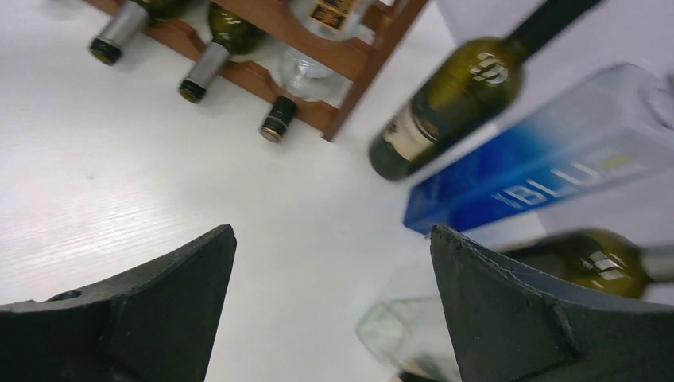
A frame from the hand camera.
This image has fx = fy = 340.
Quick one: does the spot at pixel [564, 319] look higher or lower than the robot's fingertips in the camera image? Lower
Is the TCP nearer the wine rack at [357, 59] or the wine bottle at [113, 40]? The wine rack
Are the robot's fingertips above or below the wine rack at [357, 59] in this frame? Below
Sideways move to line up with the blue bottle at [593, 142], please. 17.3 cm right
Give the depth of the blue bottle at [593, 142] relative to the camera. Around 22.7 cm
